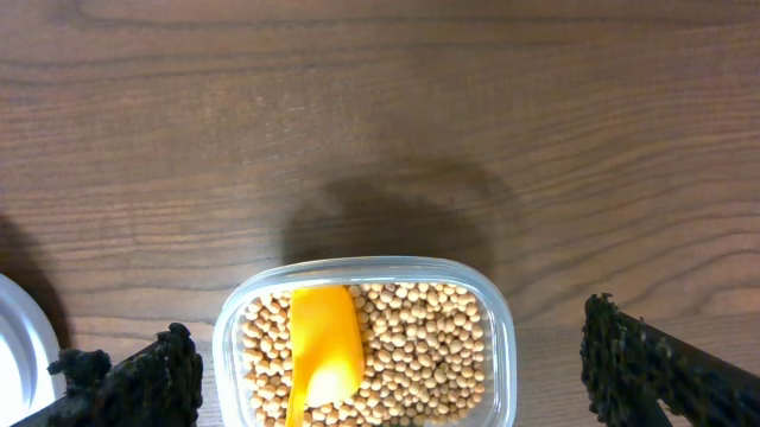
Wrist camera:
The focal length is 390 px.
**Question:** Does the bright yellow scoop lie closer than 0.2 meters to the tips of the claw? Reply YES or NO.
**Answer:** YES.

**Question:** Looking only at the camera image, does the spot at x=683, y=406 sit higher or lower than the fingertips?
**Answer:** The spot at x=683, y=406 is lower in the camera image.

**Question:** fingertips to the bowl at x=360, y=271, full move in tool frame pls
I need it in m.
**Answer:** It's 0.009 meters left, 0.041 meters down and 0.098 meters forward in the gripper's frame.

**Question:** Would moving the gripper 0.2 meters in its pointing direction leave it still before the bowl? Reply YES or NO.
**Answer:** NO.

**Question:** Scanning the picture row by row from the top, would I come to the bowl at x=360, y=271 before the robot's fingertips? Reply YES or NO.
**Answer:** YES.

